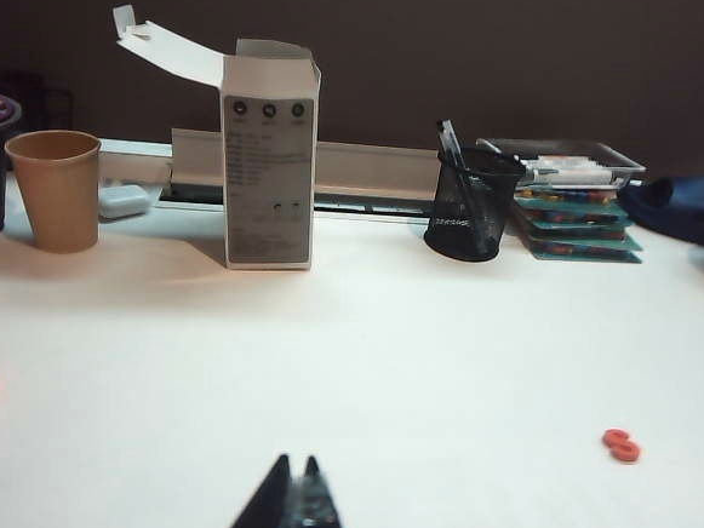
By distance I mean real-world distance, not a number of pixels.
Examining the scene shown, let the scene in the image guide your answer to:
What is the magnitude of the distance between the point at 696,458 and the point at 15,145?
579mm

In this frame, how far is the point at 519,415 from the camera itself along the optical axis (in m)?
0.39

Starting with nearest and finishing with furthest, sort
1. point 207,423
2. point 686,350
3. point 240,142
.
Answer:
point 207,423
point 240,142
point 686,350

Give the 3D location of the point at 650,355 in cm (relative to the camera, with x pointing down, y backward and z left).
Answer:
(7.7, -47.0, -25.2)

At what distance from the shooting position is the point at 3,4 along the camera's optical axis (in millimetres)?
617

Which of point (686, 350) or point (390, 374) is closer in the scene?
point (390, 374)

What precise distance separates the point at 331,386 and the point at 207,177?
398 millimetres

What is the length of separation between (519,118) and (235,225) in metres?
0.45

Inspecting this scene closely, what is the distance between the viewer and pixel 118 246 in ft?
1.72

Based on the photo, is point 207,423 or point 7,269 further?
point 7,269

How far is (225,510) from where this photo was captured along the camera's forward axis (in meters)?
0.30

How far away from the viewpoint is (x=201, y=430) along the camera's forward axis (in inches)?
13.58

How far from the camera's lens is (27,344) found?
1.294 feet

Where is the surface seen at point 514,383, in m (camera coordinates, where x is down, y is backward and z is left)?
(0.090, -0.419, -0.123)

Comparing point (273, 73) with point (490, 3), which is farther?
point (490, 3)

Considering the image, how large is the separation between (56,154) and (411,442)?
1.333ft

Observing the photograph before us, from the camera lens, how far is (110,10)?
0.63 m

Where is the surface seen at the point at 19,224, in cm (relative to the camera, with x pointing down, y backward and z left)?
(-3.8, -53.7, 32.4)

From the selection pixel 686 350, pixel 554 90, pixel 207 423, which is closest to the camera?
pixel 207 423

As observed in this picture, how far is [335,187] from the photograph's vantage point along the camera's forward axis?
724mm

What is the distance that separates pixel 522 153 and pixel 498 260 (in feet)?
0.58

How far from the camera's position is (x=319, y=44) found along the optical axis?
671 millimetres

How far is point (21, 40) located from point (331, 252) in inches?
17.72
